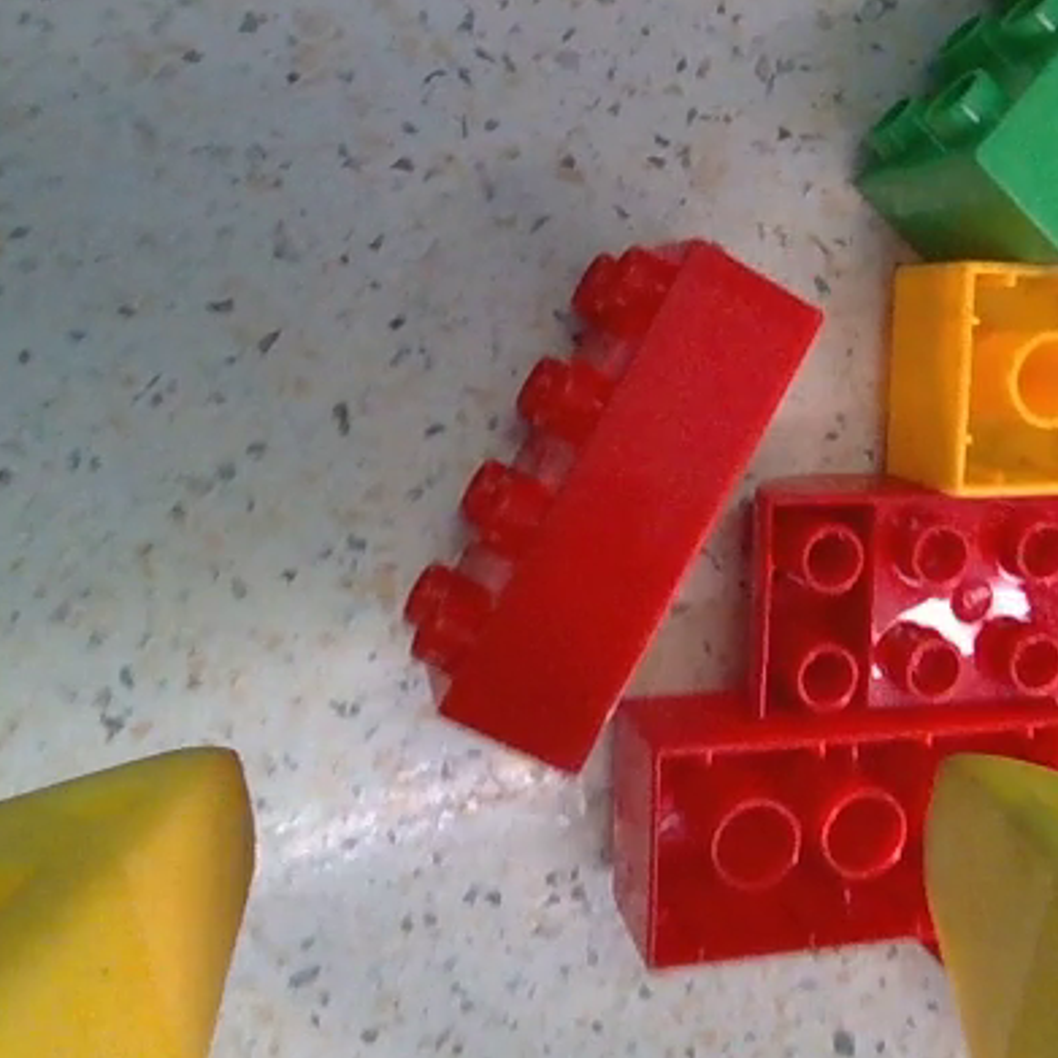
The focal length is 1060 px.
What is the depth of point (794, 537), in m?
0.142
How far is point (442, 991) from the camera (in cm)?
15.8
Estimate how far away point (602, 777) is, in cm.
16.0
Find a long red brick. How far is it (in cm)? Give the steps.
Location: (612, 496)
Edges: (471, 729), (730, 253)
Size in the image = √((730 − 471)² + (729 − 253)²) = 542 px
Real size ≈ 6.3 cm
Depth = focal length × real size ÷ size in the image = 1060 × 6.3 ÷ 542 = 12.3 cm
